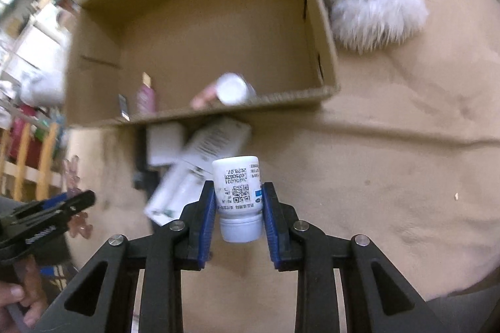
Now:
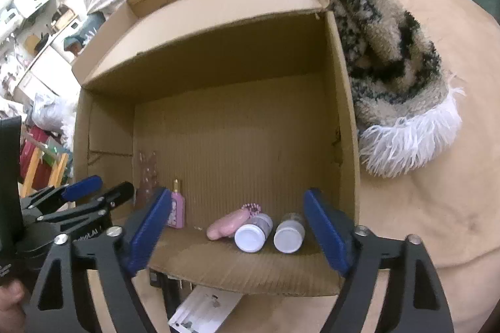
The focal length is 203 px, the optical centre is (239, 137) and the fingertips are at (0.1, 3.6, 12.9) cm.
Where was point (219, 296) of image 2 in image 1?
[203, 167]
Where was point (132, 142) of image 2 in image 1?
[121, 54]
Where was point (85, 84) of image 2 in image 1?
[81, 0]
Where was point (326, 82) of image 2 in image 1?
out of view
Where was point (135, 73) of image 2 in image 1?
out of view
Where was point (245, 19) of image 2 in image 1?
out of view
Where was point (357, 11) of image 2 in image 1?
out of view
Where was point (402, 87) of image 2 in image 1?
out of view
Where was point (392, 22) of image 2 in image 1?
out of view
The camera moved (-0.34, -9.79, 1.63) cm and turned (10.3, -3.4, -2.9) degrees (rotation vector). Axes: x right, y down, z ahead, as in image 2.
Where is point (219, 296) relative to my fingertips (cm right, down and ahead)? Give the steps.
Same point in image 1: (203, 167)
Lens distortion: too large to triangulate
Depth by eye ≈ 15.2 cm
Right of the camera ≈ -2.0 cm
Down from the camera ≈ 15.5 cm
Offset = (right, down, depth) - fingertips = (-2.0, 15.5, 15.2) - (0.1, 3.6, 12.9) = (-2.1, 11.9, 2.3) cm
Is that point where the fingertips would close? no
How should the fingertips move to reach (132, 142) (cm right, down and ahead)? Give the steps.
Same point in image 1: (121, 54)
Lens distortion: too large to triangulate
Depth by eye ≈ 28.1 cm
Right of the camera ≈ -16.3 cm
Down from the camera ≈ 0.8 cm
Offset = (right, down, depth) - fingertips = (-16.3, 0.8, 28.1) - (0.1, 3.6, 12.9) = (-16.4, -2.8, 15.2) cm
Is that point where the fingertips would close? no
